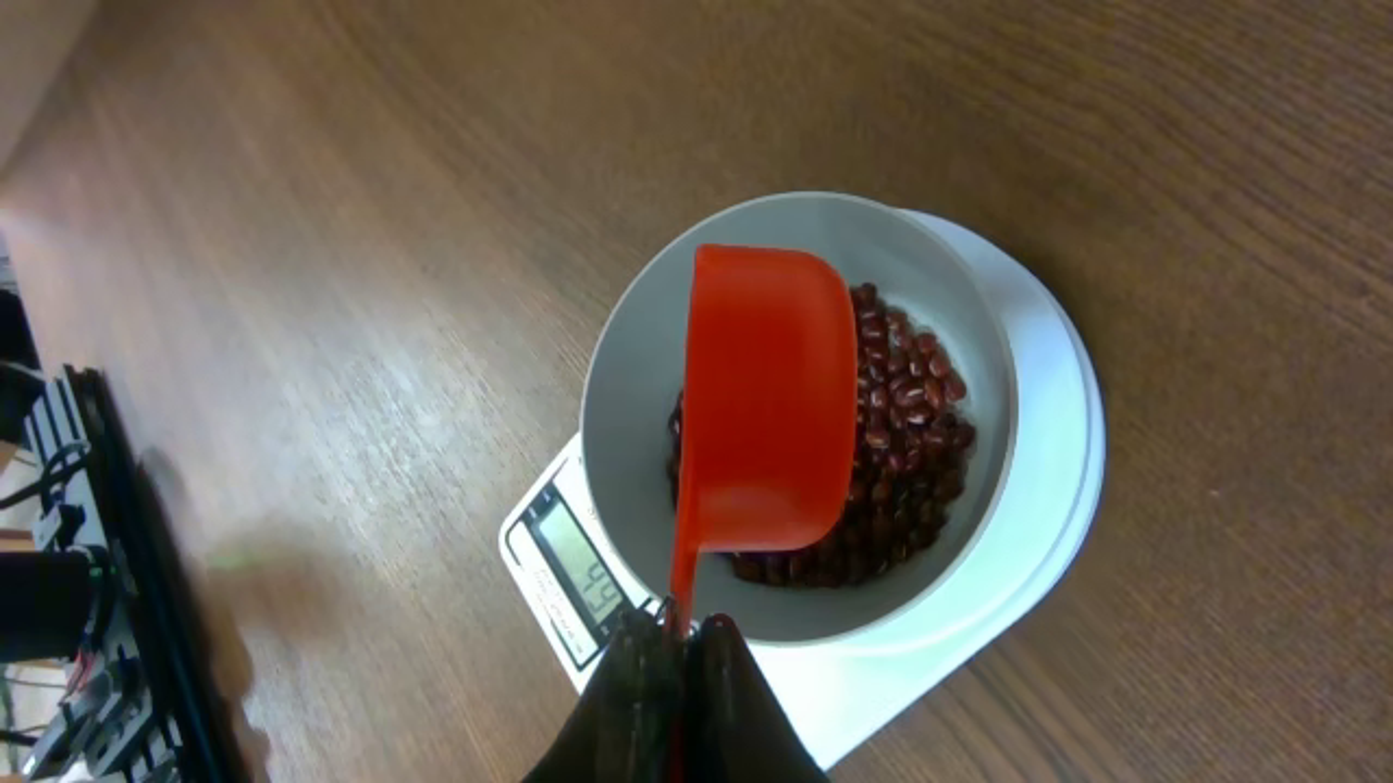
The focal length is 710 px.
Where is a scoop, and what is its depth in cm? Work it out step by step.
Pixel: (771, 322)
Opposite edges: (682, 438), (852, 450)
Size in pixels = √((852 − 682)² + (450 − 438)²) = 170 px
Actual size ≈ 2.5 cm
Depth = focal length × actual size / size in pixels = 710 × 2.5 / 170 = 10.4 cm
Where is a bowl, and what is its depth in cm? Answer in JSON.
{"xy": [849, 229], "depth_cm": 19.7}
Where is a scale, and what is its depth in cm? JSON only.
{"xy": [873, 670], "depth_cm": 21.9}
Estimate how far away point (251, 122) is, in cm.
50.4
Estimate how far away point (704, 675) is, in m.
0.075
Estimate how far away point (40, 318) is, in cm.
60.5
